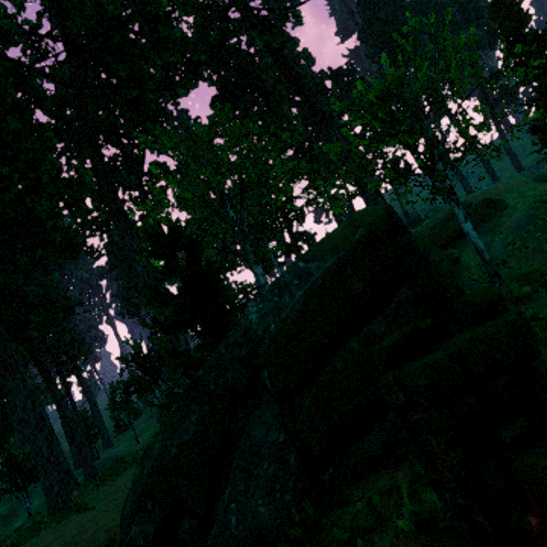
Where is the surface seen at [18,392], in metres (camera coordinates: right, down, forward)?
(-10.63, 5.02, 21.56)

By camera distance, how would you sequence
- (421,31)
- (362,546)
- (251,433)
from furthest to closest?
(421,31)
(251,433)
(362,546)

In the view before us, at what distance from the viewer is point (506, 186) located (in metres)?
47.0

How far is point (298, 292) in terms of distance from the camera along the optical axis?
28.9 ft

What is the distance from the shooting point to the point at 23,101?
88.9 feet

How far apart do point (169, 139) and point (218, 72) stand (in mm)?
15879

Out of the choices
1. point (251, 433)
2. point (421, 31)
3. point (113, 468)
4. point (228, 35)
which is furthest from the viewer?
point (421, 31)

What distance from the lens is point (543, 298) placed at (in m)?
12.6

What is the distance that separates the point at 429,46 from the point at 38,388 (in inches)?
2294

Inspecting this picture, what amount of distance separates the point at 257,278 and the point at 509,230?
714 inches

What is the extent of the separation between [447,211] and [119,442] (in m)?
44.2

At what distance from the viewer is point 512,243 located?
31058 millimetres

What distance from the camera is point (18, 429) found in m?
42.9

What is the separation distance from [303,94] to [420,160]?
18.1 meters

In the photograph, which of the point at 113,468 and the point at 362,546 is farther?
the point at 113,468

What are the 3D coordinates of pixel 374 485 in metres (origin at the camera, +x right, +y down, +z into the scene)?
(1.59, 3.28, 7.44)

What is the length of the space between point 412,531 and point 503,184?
162 feet

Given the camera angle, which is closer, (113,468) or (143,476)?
(143,476)

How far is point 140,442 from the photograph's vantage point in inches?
1840

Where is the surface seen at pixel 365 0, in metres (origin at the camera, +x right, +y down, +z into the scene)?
(11.10, -32.51, 57.04)

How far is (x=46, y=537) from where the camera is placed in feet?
52.8

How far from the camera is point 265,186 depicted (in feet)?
126
